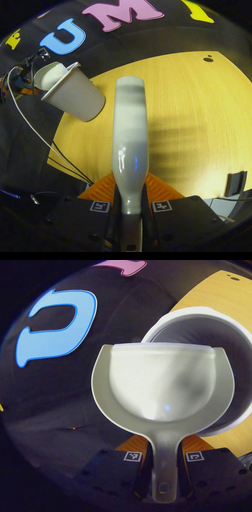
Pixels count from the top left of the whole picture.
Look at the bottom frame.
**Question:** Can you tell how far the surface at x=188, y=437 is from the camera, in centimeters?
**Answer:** 9.1 cm or so.

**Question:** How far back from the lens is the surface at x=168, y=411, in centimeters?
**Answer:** 13.2 cm, roughly.

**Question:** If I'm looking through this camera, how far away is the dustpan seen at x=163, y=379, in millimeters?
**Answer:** 133 mm or so.

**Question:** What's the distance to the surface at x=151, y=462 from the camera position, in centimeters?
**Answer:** 8.4 cm, roughly.

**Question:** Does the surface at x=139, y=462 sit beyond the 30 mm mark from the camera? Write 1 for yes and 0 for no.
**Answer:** 1

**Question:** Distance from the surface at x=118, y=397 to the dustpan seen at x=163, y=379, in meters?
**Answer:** The distance is about 0.066 m.

